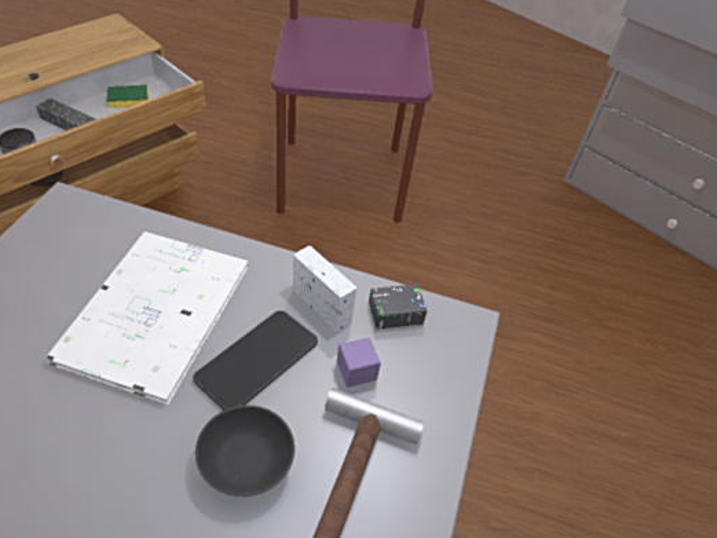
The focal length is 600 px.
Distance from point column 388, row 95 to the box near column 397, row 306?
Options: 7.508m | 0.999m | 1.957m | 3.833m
0.999m
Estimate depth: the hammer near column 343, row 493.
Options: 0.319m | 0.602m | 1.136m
0.602m
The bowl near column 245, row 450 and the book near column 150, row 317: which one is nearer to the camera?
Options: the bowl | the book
the bowl
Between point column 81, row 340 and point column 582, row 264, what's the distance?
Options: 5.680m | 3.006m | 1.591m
1.591m
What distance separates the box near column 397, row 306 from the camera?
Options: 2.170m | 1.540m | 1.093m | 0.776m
0.776m
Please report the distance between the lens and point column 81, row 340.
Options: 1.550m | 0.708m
0.708m
